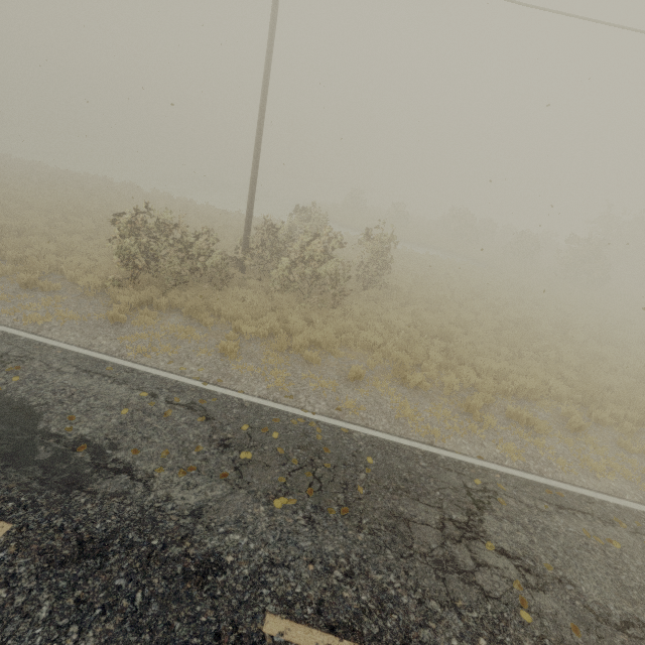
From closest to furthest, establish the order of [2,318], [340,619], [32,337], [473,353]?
[340,619], [32,337], [2,318], [473,353]

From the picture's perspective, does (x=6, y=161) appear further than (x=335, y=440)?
Yes

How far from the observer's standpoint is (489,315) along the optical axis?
14.1 metres

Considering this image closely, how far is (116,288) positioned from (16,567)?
26.0 feet

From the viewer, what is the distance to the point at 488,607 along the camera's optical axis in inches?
171

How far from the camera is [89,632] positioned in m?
3.46

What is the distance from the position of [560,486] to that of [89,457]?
8.81 m

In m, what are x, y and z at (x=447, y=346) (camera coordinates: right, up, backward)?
(4.47, -0.84, -11.49)

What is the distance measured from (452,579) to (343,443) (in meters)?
2.68

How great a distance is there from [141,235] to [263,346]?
5.82 metres

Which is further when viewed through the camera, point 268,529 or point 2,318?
point 2,318

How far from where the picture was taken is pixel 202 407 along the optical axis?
667 centimetres

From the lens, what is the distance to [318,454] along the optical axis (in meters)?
6.14

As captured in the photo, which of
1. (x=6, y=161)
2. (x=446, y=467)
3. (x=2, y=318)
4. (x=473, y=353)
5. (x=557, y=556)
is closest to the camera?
(x=557, y=556)

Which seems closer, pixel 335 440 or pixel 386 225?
pixel 335 440

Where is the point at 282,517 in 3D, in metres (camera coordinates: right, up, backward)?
(-0.61, -2.97, -4.91)

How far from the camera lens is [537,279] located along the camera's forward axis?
74.8 ft

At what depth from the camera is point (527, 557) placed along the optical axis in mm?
5055

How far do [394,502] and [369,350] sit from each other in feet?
18.2

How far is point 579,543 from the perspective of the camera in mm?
5449

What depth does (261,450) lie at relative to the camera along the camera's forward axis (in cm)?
595
